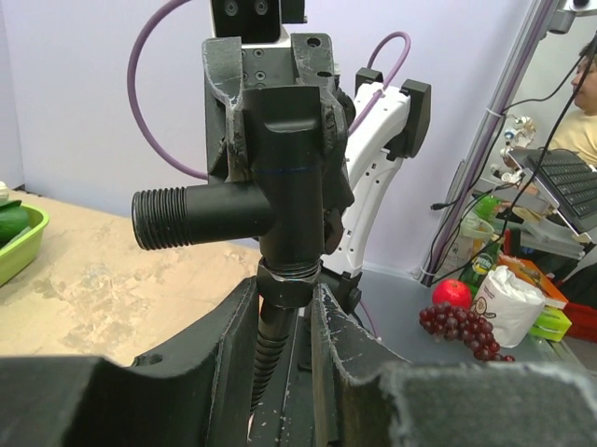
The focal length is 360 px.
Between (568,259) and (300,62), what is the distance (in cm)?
145.5

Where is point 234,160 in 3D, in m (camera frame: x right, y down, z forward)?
(-0.023, -0.022, 0.120)

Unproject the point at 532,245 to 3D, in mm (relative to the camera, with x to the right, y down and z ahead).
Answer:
(789, 66, 1249)

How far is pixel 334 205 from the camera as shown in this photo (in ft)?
0.577

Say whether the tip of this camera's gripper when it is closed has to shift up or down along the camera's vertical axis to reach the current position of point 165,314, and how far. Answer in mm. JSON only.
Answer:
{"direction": "down", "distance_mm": 125}

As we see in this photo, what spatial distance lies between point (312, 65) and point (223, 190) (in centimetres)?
10.2

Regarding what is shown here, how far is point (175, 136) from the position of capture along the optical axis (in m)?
0.829

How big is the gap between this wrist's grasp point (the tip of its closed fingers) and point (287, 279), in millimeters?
19

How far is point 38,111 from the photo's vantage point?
0.838 m

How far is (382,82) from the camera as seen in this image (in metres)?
0.458

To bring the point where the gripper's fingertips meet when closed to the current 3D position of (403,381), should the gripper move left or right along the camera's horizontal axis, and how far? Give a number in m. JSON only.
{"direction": "right", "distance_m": 0.017}

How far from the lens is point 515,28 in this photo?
66.9cm

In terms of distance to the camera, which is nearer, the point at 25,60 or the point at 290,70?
the point at 290,70

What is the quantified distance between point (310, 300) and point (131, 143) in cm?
84.8

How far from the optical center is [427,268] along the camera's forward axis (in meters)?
0.876

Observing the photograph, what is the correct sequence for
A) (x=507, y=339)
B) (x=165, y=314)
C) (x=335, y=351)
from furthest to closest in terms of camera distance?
(x=507, y=339)
(x=165, y=314)
(x=335, y=351)

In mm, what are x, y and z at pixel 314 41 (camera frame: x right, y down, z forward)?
(6, -102, 200)

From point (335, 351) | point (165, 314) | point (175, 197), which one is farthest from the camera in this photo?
point (165, 314)

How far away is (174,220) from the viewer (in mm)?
114

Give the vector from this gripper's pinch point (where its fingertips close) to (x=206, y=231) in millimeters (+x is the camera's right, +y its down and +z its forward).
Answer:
(-23, -23, -31)

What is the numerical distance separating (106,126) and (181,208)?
86.4 cm

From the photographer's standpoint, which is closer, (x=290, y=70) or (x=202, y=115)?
(x=290, y=70)

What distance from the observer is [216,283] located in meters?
0.721

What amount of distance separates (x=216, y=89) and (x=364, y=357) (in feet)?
0.460

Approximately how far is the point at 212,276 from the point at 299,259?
0.646m

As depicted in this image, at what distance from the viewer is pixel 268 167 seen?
0.378 feet

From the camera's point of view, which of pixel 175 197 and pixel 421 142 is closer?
pixel 175 197
